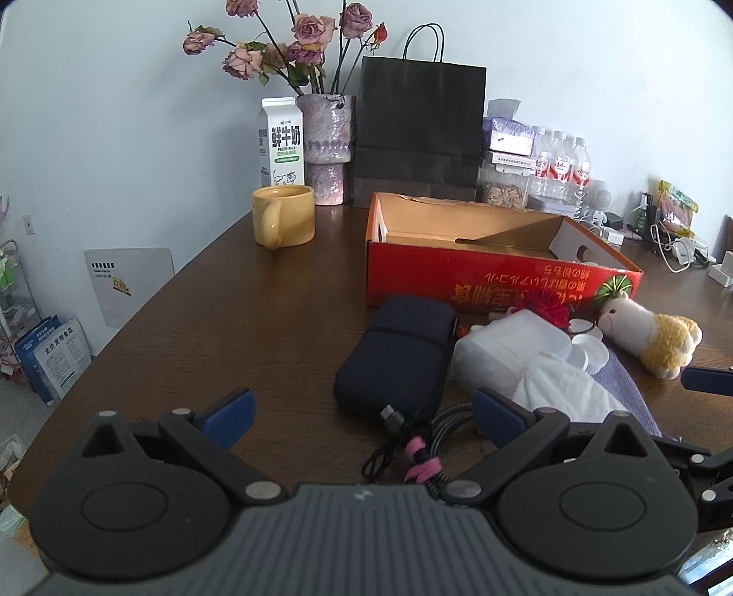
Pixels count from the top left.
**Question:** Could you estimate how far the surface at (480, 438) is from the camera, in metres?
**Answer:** Around 0.209 m.

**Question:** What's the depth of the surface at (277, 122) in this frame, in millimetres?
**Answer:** Around 561 mm.

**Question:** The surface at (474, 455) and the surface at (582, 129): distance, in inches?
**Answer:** I get 33.6 in.

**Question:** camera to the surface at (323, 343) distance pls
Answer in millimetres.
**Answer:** It's about 300 mm away.

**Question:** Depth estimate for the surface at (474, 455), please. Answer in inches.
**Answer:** About 7.8 in from the camera.

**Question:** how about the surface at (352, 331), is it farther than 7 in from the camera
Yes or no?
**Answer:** Yes

